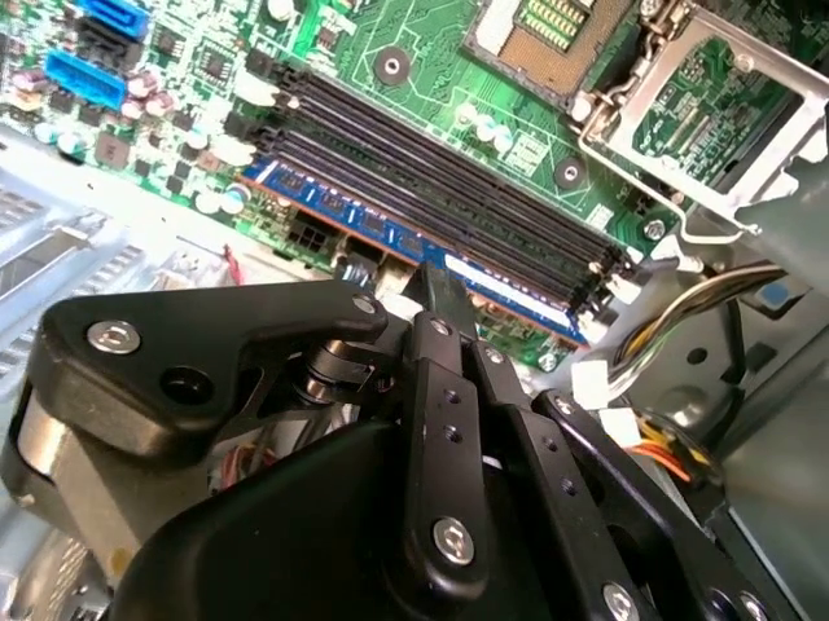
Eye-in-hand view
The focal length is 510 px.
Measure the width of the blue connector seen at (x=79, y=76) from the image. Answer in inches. approximately 0.4 in
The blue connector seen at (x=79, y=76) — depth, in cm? approximately 16.5 cm
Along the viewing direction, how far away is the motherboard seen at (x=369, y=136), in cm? approximately 17.6 cm
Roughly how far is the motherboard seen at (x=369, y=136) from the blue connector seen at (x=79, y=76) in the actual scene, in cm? approximately 9.6 cm
